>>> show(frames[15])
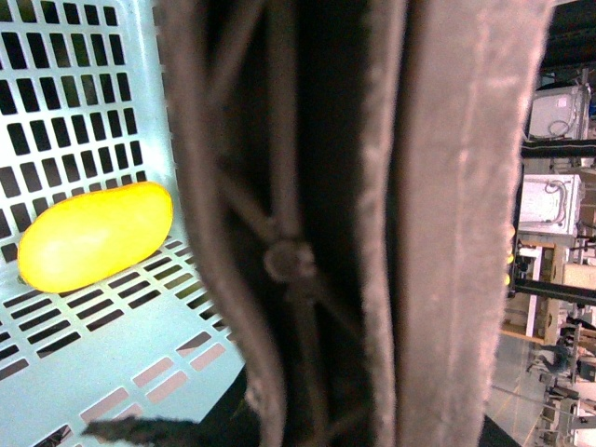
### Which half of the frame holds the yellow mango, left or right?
left

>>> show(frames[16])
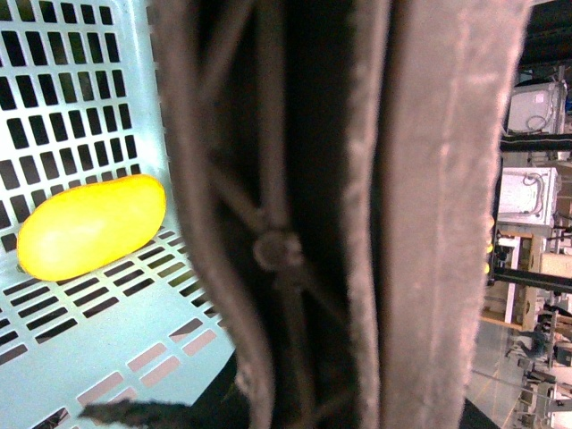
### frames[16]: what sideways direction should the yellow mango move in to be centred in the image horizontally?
right

